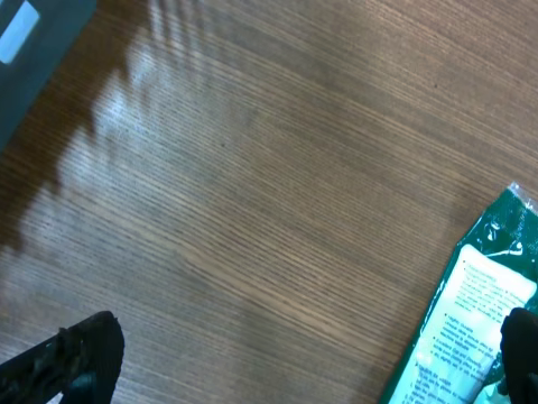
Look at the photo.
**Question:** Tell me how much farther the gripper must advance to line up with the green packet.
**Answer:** 11.8 cm

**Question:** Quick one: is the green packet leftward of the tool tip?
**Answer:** no

